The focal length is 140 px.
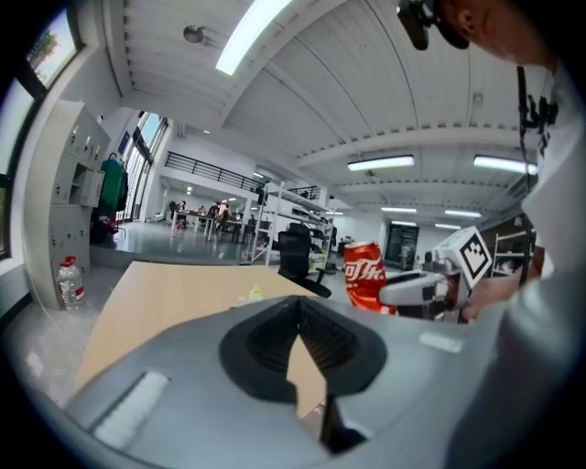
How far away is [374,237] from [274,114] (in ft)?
17.417

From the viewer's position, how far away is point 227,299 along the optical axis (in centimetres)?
59.4

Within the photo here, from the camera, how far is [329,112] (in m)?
1.546

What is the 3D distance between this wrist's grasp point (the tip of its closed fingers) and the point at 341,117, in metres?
2.314

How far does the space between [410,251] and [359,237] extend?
99.72 inches

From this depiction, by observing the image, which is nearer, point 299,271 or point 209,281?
point 209,281

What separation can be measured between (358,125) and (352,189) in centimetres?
244.4

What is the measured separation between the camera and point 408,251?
499.8cm

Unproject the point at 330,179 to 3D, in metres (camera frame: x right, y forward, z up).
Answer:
(1.098, 3.899, 1.472)

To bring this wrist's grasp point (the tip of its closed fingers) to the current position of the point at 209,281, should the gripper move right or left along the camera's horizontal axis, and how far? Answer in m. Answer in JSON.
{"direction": "left", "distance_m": 0.508}

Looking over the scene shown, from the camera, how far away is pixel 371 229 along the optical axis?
5.153 meters

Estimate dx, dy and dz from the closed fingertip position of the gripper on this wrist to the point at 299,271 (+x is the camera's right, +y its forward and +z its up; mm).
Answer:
(72, 1503, -471)

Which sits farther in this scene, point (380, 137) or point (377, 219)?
point (377, 219)

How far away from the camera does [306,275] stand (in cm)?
166.2

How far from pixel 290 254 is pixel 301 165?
2.247 metres

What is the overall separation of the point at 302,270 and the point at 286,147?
2486 mm

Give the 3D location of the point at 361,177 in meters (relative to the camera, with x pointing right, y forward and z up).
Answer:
(1.793, 3.293, 1.349)

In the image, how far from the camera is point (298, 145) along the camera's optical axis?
2535mm

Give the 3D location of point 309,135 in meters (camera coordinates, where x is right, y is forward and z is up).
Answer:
(0.280, 2.163, 1.658)

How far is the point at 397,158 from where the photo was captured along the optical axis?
164.1 centimetres

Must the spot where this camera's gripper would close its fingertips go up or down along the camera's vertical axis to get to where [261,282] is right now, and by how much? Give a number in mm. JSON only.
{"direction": "down", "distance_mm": 315}

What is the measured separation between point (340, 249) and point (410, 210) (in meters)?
3.096

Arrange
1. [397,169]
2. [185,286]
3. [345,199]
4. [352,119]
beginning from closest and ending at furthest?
[185,286]
[352,119]
[397,169]
[345,199]

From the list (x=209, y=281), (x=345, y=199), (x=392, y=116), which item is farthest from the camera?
(x=345, y=199)

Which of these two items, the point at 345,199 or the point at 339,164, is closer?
the point at 339,164

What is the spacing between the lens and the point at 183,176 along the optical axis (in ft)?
15.327

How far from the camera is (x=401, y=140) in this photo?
4.785ft
